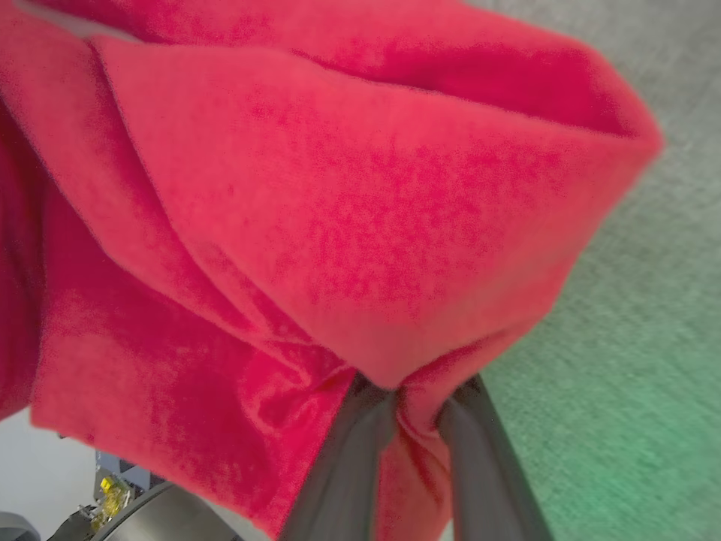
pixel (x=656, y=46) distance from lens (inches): 2.8
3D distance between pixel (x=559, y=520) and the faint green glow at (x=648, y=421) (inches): 1.5
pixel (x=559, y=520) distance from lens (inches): 3.7
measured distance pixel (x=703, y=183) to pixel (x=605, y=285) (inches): 1.2
